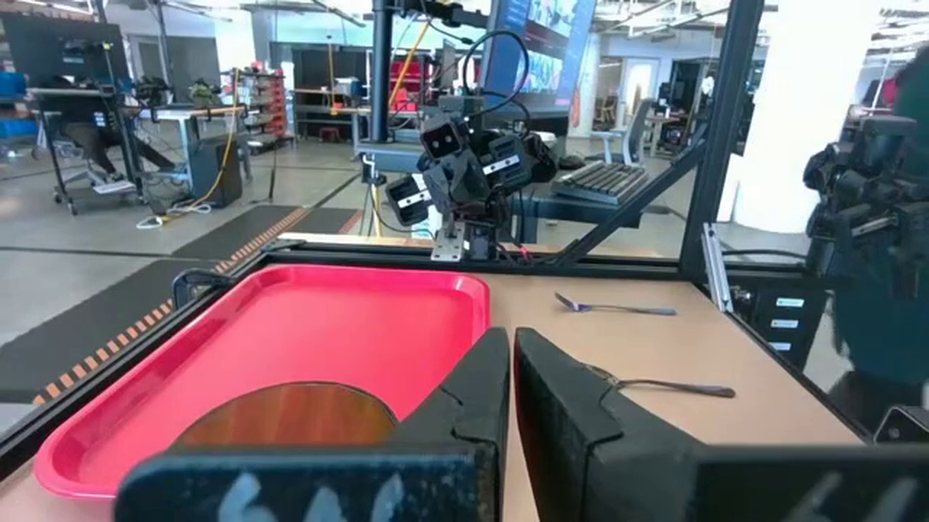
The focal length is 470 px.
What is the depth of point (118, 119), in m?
4.249
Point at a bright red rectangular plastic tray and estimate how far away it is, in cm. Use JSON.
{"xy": [372, 328], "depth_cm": 61.9}
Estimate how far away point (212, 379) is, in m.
0.488
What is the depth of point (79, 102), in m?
4.141
